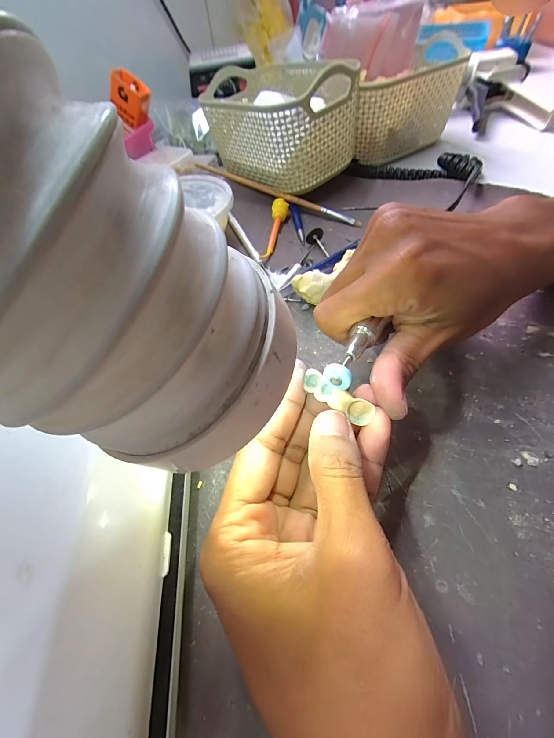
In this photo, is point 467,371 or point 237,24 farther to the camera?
point 237,24

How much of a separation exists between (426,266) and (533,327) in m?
0.14

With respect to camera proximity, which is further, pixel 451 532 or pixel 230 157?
pixel 230 157

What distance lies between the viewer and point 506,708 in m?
0.12

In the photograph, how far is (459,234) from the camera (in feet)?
0.48

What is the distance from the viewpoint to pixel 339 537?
0.305ft

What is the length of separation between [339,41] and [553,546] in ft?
1.69

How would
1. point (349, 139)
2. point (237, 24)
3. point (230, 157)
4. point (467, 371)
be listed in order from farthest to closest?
point (237, 24) → point (230, 157) → point (349, 139) → point (467, 371)

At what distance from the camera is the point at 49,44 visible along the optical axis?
1.558 feet

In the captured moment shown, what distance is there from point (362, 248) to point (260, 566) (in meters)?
0.14

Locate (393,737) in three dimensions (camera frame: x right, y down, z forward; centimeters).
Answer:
(2.6, 8.1, 6.8)

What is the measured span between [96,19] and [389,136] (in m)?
0.47

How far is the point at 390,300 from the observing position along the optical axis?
0.14m

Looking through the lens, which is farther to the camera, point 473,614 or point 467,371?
point 467,371

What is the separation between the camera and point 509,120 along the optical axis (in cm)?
43.4

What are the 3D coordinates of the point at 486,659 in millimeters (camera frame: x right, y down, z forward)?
(84, 117, 124)

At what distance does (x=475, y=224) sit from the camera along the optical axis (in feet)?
0.52

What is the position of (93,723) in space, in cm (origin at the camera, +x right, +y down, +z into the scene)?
(-5.0, 9.6, 8.4)

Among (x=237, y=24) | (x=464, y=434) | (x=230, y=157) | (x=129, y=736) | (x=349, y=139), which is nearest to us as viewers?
(x=129, y=736)

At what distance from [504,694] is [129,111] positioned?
0.56 meters

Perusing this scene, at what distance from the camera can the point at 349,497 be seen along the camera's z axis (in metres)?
0.10

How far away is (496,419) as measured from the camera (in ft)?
0.60

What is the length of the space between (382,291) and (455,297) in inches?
1.33
